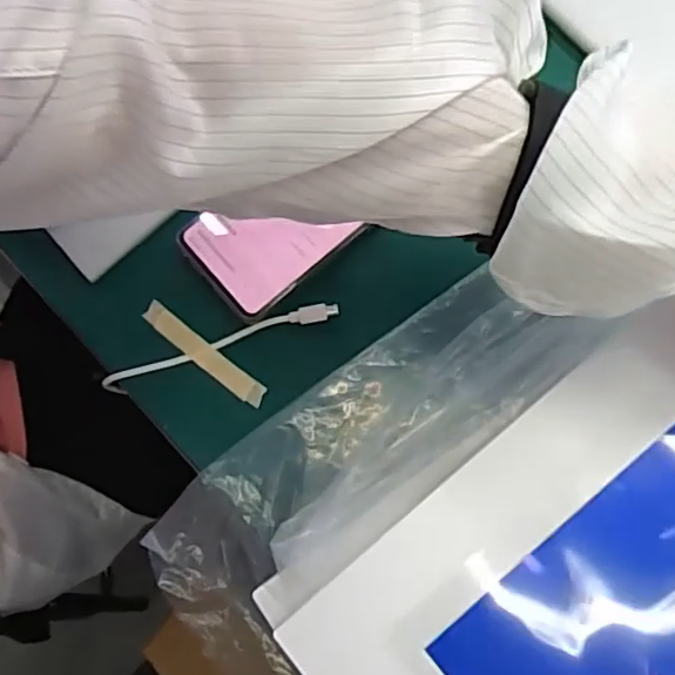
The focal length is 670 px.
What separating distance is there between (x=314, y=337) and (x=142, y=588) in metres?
0.89

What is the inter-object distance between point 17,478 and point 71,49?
42.4 centimetres

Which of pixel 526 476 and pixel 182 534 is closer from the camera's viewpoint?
pixel 526 476

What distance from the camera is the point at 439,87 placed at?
0.23 m

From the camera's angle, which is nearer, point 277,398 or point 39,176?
point 39,176

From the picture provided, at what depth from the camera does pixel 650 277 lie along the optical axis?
23.4 centimetres

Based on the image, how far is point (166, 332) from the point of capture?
1.256ft

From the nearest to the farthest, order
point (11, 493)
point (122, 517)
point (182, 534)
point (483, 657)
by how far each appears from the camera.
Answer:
point (483, 657) < point (182, 534) < point (11, 493) < point (122, 517)

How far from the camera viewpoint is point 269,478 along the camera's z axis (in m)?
0.36

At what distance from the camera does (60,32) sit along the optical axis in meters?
0.21

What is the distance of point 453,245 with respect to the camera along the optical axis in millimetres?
384

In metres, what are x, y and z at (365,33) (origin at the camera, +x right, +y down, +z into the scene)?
(0.009, -0.103, 0.232)

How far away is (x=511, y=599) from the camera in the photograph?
1.013 feet

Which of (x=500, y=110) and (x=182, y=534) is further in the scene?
(x=182, y=534)

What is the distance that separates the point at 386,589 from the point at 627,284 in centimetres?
17.3

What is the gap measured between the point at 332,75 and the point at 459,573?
22.1 cm

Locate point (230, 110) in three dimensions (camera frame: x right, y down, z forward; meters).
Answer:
(-0.037, -0.077, 0.232)

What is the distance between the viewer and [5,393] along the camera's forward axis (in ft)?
1.81

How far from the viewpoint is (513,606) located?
30.8 centimetres

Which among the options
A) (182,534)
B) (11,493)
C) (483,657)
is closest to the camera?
(483,657)

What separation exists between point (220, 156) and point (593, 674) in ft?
0.90

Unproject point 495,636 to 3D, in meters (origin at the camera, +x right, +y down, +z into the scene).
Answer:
(0.072, 0.137, 0.304)

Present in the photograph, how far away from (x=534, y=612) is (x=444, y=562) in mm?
46
